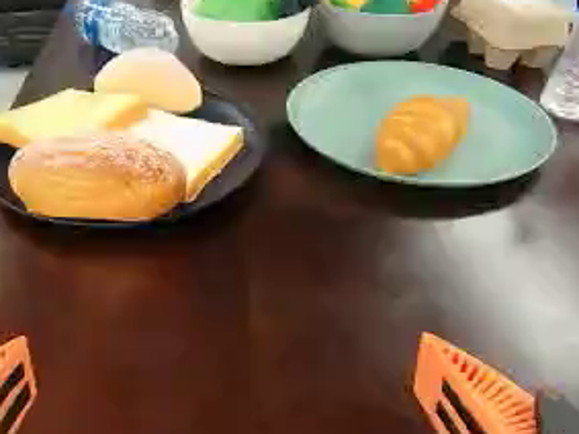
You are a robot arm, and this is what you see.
(1) Tell me the width of the croissant at pixel (424, 134) in the real world. Use cm. Tell me briefly.
Solution: Best guess: 7.5 cm.
(2) In this image, which is closer: the bread roll at pixel (97, 177) or the croissant at pixel (424, 134)? Tell me briefly.
Solution: the bread roll
(3) Estimate the distance that separates the green plate at pixel (328, 115) and the bread roll at pixel (97, 177). Use cm. Tell me briefly.
Solution: Approximately 27.2 cm.
(4) Find the distance between the green plate at pixel (328, 115) and the camera. Use cm. Tell me briefly.
Solution: 50.6 cm, roughly.
(5) The round bun at pixel (148, 80) from the grey bowl at pixel (379, 29), distance in cm? Answer in a sentence.
Solution: I'd say 30.0 cm.
(6) From where the camera stands, is the black plate at pixel (250, 166) or the grey bowl at pixel (379, 29) closer? Answer in a sentence.
Solution: The black plate is nearer the lens.
